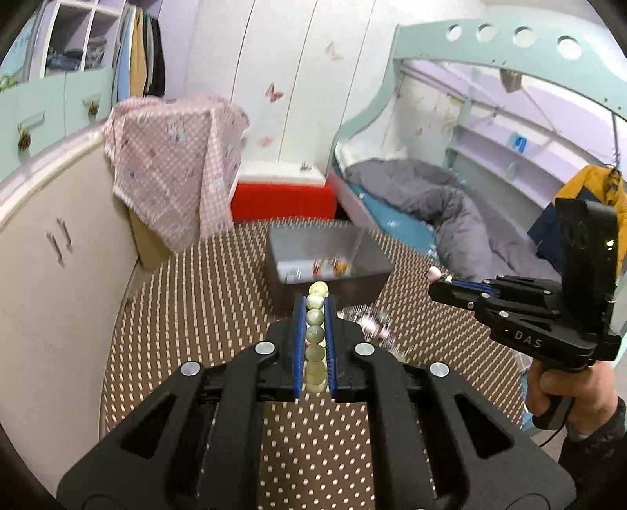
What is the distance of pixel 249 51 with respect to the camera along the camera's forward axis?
1.13 meters

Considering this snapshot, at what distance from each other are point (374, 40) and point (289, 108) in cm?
82.2

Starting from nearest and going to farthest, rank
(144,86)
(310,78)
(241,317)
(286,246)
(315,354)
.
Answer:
1. (315,354)
2. (241,317)
3. (286,246)
4. (144,86)
5. (310,78)

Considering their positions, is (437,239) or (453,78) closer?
(437,239)

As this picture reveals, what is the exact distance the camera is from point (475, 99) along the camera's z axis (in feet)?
5.03

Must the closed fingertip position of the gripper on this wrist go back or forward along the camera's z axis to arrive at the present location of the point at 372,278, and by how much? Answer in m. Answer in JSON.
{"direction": "forward", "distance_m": 0.150}

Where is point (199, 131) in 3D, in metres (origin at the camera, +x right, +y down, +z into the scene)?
(-0.435, -0.421, 0.772)

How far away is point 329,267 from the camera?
0.36 m

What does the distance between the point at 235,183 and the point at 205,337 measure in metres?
1.24

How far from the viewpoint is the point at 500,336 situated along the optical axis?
0.358 ft

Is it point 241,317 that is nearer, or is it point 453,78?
point 241,317

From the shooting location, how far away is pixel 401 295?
348 mm

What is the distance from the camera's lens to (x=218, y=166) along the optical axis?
848mm

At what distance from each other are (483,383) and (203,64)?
1.82 meters

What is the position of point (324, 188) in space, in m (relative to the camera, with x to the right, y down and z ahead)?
(0.060, -0.345, 1.513)

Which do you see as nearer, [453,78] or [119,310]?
[119,310]

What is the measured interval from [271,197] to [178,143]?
73.3 cm

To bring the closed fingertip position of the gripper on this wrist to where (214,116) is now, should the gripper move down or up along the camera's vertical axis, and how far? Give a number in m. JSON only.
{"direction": "up", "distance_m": 0.508}

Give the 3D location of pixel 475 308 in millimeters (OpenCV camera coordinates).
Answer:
(117, 48, 145)

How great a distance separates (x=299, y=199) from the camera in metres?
1.51

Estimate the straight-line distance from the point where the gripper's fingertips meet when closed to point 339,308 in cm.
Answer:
17.9

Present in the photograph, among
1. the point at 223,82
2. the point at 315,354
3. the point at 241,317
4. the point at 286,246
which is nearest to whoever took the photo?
the point at 315,354

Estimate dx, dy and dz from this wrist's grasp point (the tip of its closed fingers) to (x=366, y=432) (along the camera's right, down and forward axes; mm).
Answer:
(50, 148, 46)

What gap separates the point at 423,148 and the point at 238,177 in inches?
61.16

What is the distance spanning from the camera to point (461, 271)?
75.7cm

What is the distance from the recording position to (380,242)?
451 mm
